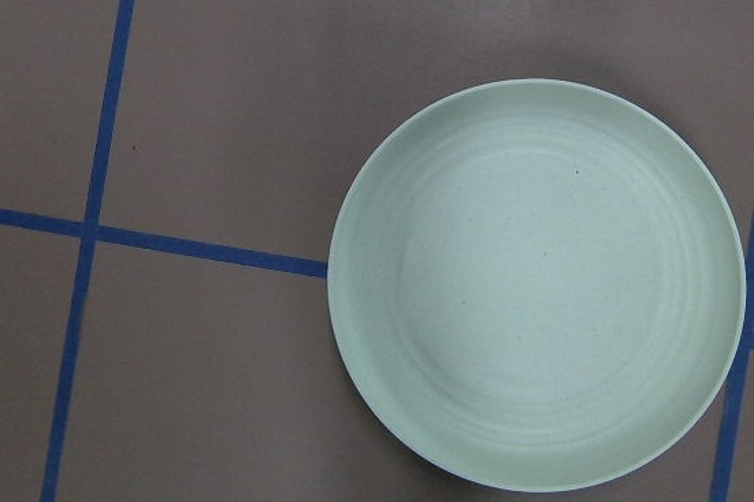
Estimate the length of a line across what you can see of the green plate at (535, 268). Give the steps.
Actual size ~ 23.3 cm
Edge pixels: (329, 285), (743, 285)
Size in pixels = 743 - 329 = 414 px
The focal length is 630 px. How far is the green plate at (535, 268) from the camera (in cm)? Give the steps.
Distance = focal length * actual size / size in pixels = 630 * 23.3 / 414 = 35.5 cm
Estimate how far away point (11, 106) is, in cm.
41.3
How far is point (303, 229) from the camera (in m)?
0.396
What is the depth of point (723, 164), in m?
0.375
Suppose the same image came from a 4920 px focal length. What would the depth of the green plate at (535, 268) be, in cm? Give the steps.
Distance = focal length * actual size / size in pixels = 4920 * 23.3 / 414 = 276.9 cm
